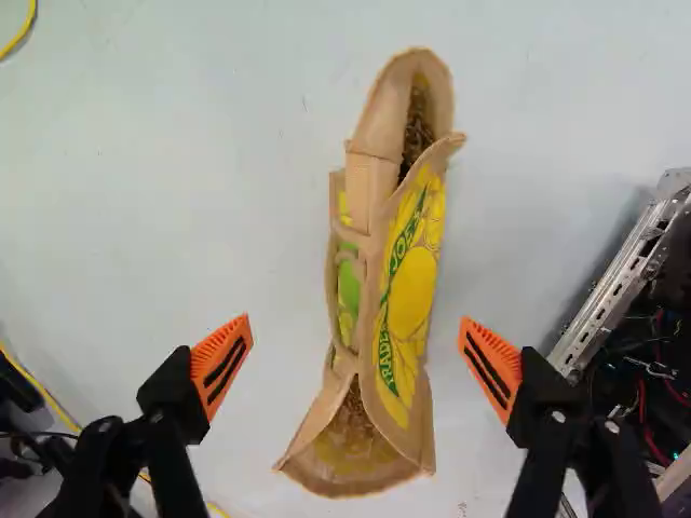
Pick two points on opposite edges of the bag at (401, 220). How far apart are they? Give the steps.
True span: about 45.1 cm
Endpoints: (349, 497), (433, 53)
Span in pixels = sqrt((433 - 349)^2 + (497 - 53)^2) = 452 px
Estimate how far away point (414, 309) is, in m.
0.452
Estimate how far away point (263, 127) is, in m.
0.506
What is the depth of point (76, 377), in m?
0.746
